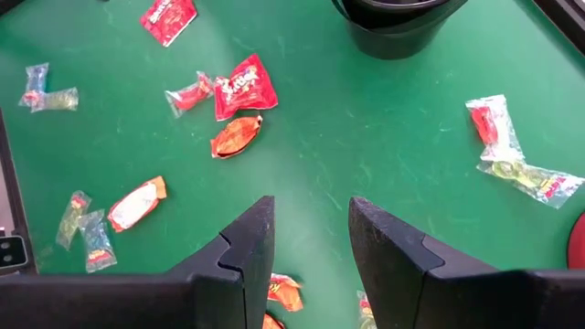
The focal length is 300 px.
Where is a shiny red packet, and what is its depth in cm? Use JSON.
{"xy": [244, 91], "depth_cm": 37.6}
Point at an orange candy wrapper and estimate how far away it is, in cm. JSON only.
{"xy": [283, 291], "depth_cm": 31.3}
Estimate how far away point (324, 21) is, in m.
0.388
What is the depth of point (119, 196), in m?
0.401
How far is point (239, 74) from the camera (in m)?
0.381
